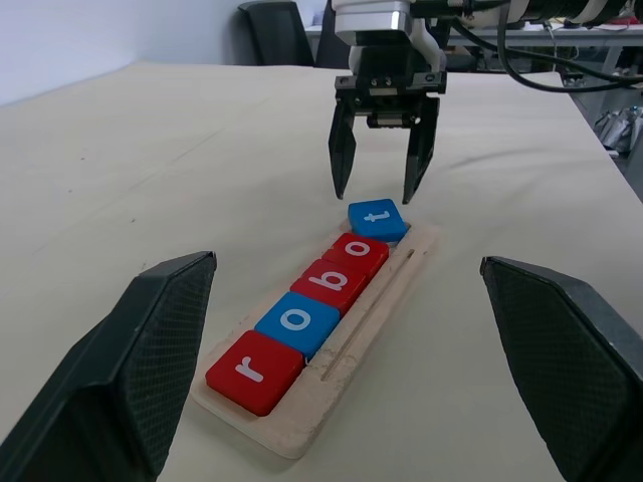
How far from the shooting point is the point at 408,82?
0.851ft

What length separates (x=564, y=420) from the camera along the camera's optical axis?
70 mm

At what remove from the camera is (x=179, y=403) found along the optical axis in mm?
76

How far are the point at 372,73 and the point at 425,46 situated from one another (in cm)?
3.8

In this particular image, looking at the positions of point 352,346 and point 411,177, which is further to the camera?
point 411,177

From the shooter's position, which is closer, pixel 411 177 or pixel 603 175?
pixel 411 177

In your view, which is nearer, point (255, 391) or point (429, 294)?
point (255, 391)

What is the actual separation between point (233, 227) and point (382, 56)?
0.517 feet

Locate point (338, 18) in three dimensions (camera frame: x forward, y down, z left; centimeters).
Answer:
(23.3, -13.3, -1.0)

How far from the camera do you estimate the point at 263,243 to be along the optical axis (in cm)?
28.2

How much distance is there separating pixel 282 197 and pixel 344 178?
6.3 centimetres

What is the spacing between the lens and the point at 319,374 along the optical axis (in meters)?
0.178

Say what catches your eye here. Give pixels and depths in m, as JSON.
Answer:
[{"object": "long narrow pale wooden tray", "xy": [354, 347], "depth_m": 0.188}]

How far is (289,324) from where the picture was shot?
7.86 inches

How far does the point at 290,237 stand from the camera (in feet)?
0.947

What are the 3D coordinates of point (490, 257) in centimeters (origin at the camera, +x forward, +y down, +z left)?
(10.1, 0.4, -4.3)

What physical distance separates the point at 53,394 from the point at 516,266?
8.9 centimetres

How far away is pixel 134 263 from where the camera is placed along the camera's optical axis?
267 millimetres
